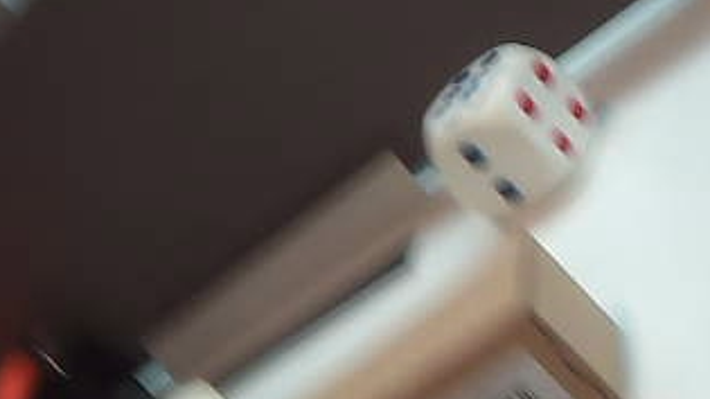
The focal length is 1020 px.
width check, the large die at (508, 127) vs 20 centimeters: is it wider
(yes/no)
No.
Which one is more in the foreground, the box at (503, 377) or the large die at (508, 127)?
The box.
